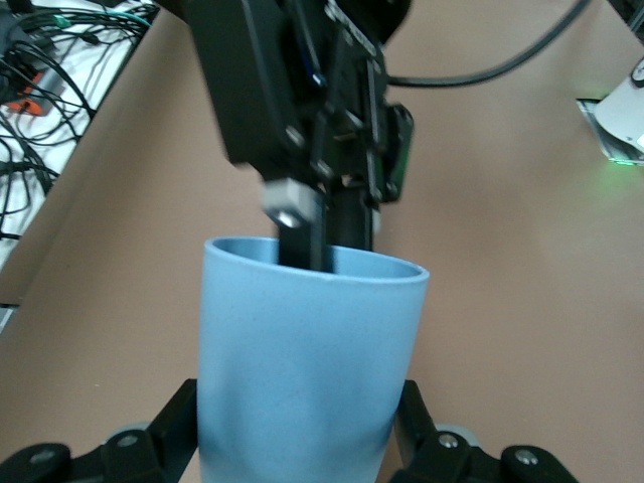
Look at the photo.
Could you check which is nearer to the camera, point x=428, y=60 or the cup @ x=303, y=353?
Looks like the cup @ x=303, y=353.
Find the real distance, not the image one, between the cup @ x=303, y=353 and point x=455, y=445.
Somewhere around 4.9 cm.
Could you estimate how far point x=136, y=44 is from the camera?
Point x=136, y=44 sits about 74.4 cm away.
